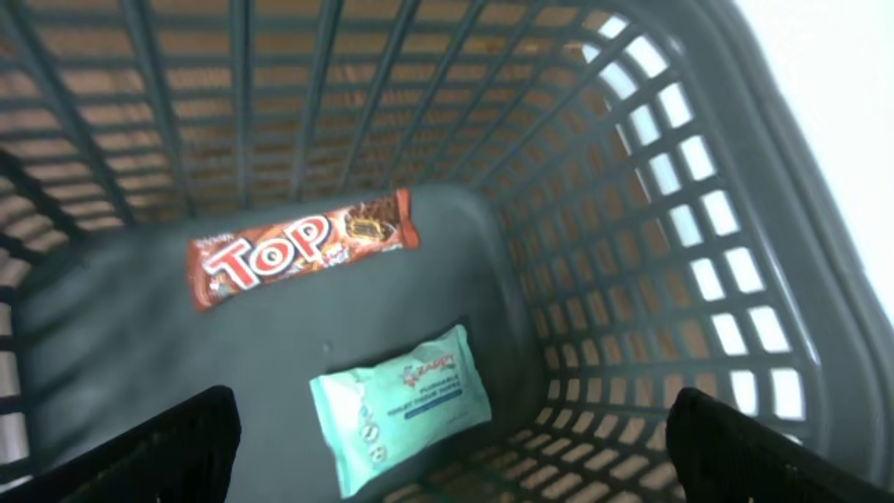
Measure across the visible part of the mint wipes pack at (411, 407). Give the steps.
Actual span ≈ 12.5 cm
Edges: (326, 439), (481, 381)
Apparent span = sqrt((481 - 326)^2 + (439 - 381)^2) = 165 px
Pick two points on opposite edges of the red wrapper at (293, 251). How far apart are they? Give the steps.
Actual span ≈ 17.4 cm
Edges: (189, 277), (411, 223)
Apparent span = sqrt((411 - 189)^2 + (277 - 223)^2) = 228 px
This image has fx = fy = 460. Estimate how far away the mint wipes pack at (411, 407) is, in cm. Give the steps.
Depth = focal length * actual span / apparent span = 460 * 12.5 / 165 = 34.8 cm
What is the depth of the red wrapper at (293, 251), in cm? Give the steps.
Depth = focal length * actual span / apparent span = 460 * 17.4 / 228 = 35.1 cm
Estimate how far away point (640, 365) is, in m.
0.321
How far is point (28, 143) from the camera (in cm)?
21.0
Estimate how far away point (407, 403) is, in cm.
33.4
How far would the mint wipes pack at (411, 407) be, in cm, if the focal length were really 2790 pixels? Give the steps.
Depth = focal length * actual span / apparent span = 2790 * 12.5 / 165 = 211.4 cm
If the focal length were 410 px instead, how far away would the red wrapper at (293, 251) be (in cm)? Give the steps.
Depth = focal length * actual span / apparent span = 410 * 17.4 / 228 = 31.3 cm
